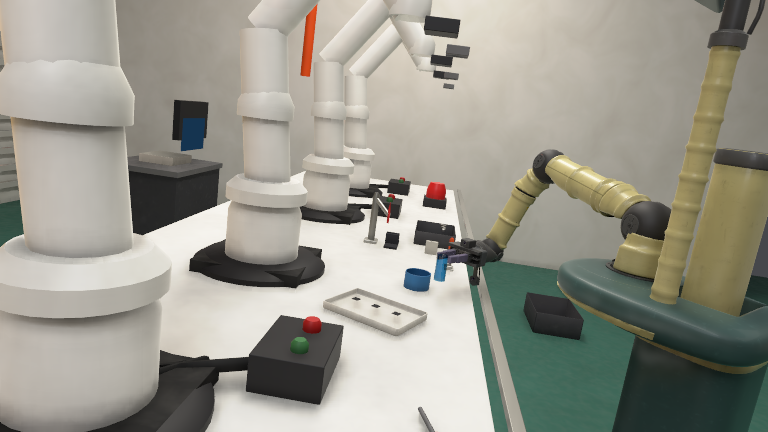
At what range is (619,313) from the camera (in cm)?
100.7

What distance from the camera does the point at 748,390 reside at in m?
1.008

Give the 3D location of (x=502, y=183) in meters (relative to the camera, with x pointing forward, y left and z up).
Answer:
(4.901, -1.105, 0.303)

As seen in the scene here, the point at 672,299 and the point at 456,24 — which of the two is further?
the point at 456,24

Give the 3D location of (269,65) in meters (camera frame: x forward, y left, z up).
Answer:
(1.397, 0.304, 0.400)

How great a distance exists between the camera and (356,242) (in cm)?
196.7

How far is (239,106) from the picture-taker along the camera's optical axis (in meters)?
1.429

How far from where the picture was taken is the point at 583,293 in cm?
107.6

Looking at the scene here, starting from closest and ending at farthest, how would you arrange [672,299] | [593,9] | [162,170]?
[672,299], [162,170], [593,9]

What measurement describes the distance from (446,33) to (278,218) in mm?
665

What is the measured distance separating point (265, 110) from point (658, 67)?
14.080ft

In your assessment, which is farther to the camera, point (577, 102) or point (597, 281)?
point (577, 102)

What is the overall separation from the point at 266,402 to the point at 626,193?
0.907 metres

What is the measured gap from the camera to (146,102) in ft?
16.798

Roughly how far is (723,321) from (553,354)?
2.282 m

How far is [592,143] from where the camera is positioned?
4750 mm

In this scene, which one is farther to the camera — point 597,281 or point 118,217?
point 597,281

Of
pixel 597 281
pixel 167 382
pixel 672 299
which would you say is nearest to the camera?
pixel 167 382

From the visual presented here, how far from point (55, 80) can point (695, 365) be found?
112.6 centimetres

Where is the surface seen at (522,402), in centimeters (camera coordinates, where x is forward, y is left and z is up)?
(250.1, -65.9, -88.7)

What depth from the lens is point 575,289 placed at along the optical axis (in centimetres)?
109.7

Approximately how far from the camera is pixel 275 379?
0.882 meters

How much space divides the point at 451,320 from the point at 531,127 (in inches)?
149.44
